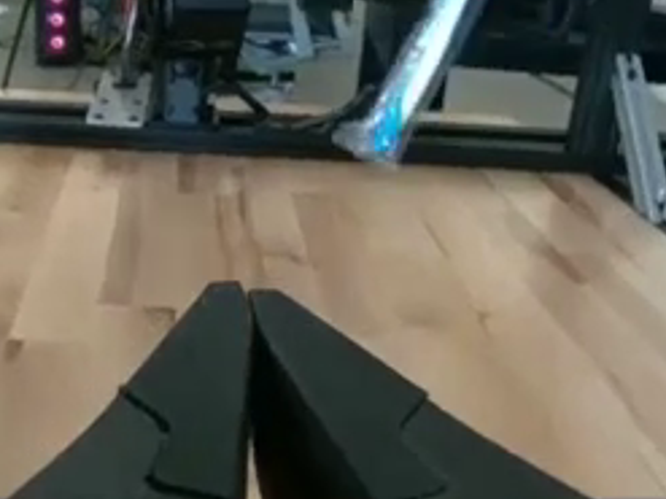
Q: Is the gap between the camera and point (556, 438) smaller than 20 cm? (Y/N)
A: N.
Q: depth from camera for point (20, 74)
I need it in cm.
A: 67.8 cm.
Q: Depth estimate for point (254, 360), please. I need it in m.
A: 0.089 m.
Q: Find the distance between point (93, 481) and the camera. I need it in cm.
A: 6.1 cm.
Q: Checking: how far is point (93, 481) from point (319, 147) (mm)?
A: 636 mm.
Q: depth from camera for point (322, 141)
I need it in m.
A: 0.694 m.
